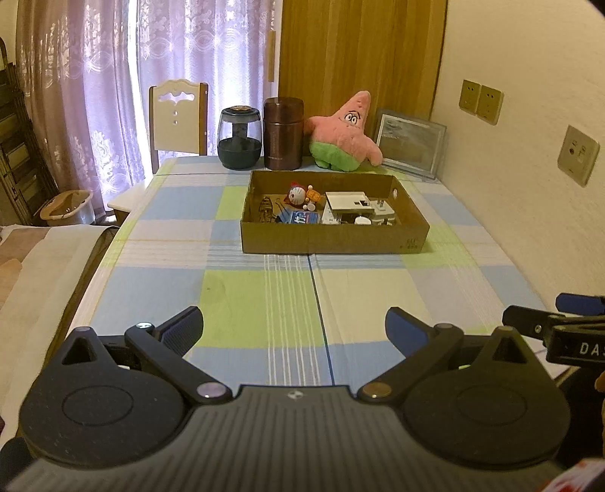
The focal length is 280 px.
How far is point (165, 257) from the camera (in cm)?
46.0
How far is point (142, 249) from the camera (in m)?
0.470
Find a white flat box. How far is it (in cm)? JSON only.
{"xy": [348, 200], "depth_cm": 59.5}
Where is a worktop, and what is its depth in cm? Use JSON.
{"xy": [264, 302], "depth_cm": 40.6}
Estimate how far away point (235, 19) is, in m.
1.182
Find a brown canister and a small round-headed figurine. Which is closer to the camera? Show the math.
Brown canister: at (284, 132), depth ≈ 70.4 cm
Small round-headed figurine: at (297, 194), depth ≈ 58.8 cm
Depths: 58.8 < 70.4
Closer to the camera: small round-headed figurine
